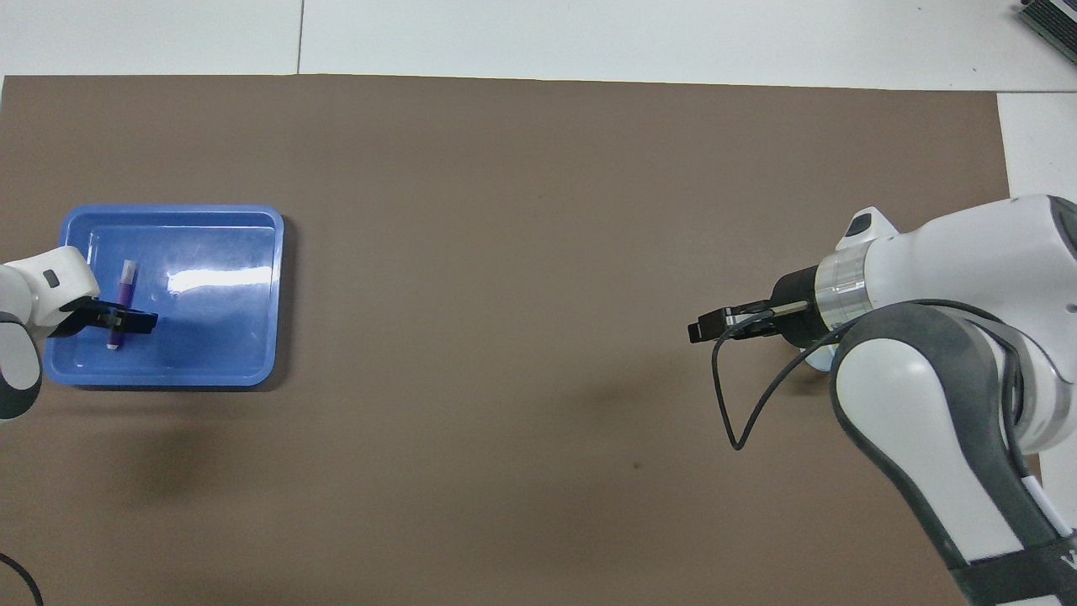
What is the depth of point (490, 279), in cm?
89.0
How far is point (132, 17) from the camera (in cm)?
94.6
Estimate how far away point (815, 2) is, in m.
0.963
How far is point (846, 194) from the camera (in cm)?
92.0
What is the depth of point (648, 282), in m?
0.892
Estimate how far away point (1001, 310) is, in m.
0.394
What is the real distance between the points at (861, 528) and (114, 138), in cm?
129.4
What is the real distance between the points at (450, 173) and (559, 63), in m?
0.256
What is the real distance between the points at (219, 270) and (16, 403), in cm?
34.2
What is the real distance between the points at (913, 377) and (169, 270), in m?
0.962
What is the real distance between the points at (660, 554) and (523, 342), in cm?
36.4
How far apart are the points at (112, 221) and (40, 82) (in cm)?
28.3
